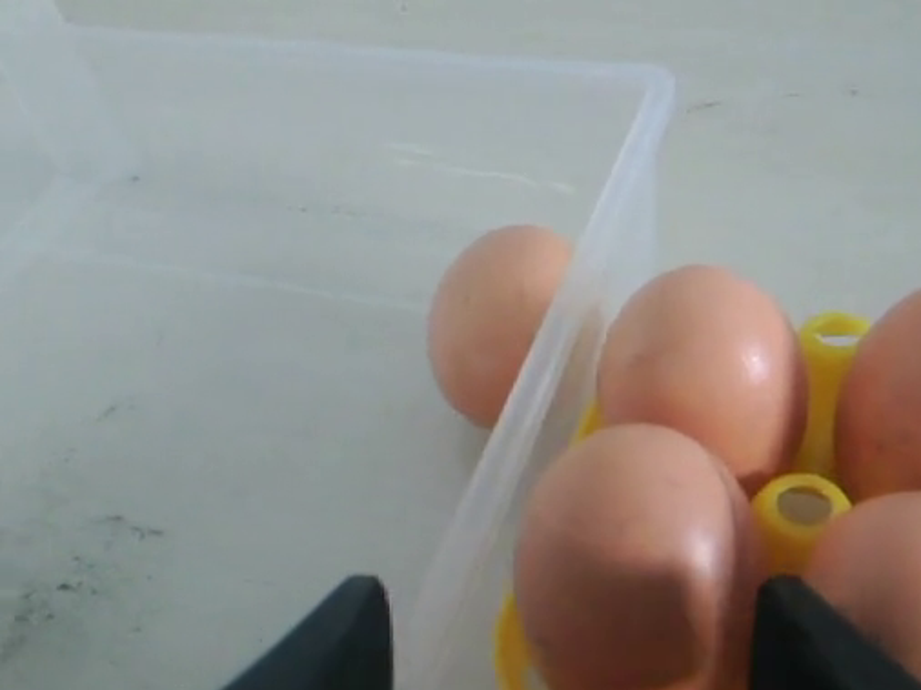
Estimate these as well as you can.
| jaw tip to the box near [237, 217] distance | 253 millimetres. |
